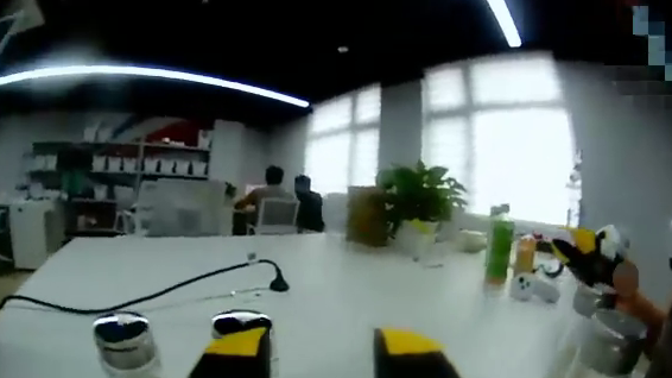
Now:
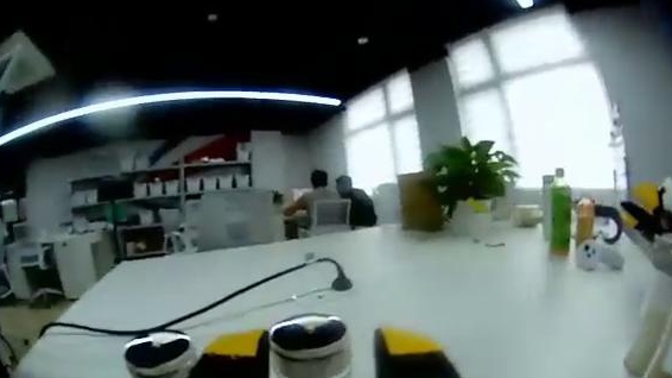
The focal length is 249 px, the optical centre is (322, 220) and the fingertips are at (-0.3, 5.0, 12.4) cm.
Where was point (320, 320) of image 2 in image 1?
[251, 316]
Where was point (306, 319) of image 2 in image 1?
[243, 314]
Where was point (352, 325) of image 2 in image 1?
[282, 324]
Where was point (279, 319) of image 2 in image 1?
[218, 311]
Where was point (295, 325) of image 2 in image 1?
[232, 318]
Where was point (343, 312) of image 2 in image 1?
[277, 311]
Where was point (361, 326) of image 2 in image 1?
[292, 326]
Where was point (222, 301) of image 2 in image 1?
[169, 289]
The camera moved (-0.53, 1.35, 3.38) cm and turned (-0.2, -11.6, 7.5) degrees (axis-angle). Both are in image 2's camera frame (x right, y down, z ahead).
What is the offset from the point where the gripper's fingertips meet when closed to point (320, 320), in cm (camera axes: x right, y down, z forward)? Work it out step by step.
Same point in image 1: (251, 316)
Lens distortion: small
With the camera's turn undone = (251, 316) rotated by (0.2, 11.6, -7.5) degrees = (316, 317)
Parallax in x = 316 − 320 = -4 px, too small to triangulate
Depth by eye ≈ 14.1 cm
Right of the camera ≈ -0.1 cm
Down from the camera ≈ 6.0 cm
Offset = (right, down, depth) − fingertips = (-0.1, 6.0, 14.1) − (-0.3, 5.0, 12.4) = (0.2, 1.0, 1.7) cm
Between the fingers? no
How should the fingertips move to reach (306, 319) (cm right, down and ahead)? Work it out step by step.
Same point in image 1: (243, 314)
Lens distortion: small
With the camera's turn undone = (243, 314) rotated by (0.2, 11.6, -7.5) degrees = (308, 315)
Parallax in y = 315 − 319 = -4 px, too small to triangulate
Depth by eye ≈ 14.4 cm
Right of the camera ≈ -0.9 cm
Down from the camera ≈ 6.0 cm
Offset = (right, down, depth) − fingertips = (-0.9, 6.0, 14.4) − (-0.3, 5.0, 12.4) = (-0.6, 1.0, 2.0) cm
Between the fingers? no
